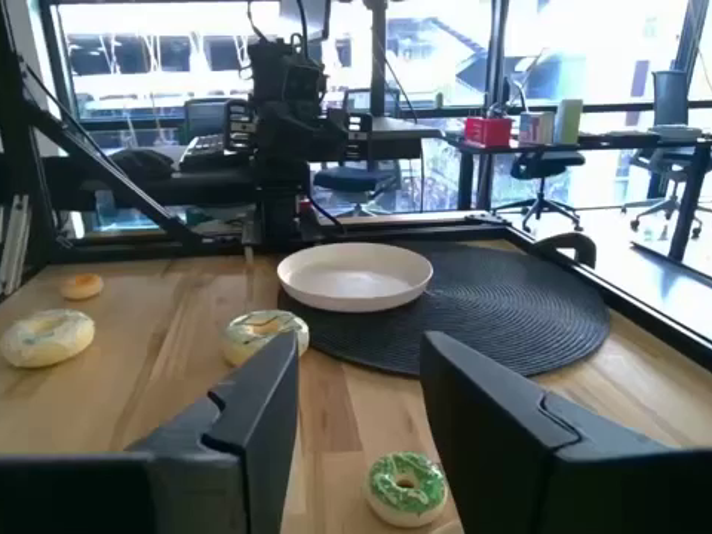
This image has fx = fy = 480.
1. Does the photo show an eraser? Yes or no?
no
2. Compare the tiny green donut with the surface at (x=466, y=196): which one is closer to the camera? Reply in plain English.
It looks like the tiny green donut is nearer.
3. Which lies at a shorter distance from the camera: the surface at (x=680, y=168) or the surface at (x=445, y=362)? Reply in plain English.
The surface at (x=445, y=362) is in front.
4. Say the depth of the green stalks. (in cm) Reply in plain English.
I can't find the green stalks in this picture.
